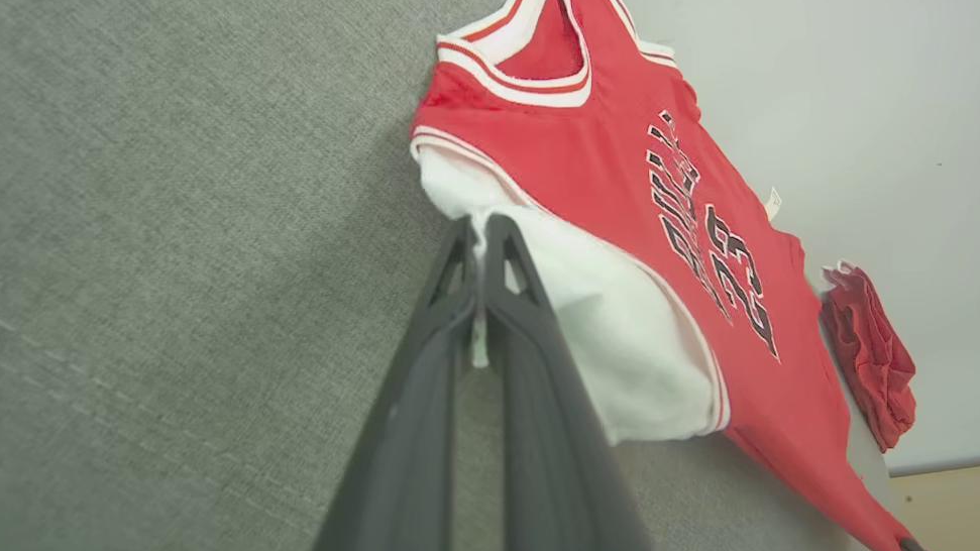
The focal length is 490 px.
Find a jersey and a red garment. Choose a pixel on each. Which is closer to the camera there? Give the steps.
Jersey: pixel (560, 102), depth ~ 25.8 cm
Red garment: pixel (874, 359), depth ~ 47.1 cm
Depths: 25.8 < 47.1
Closer to the camera: jersey
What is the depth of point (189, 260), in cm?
13.1
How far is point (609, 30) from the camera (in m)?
0.346
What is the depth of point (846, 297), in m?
0.522
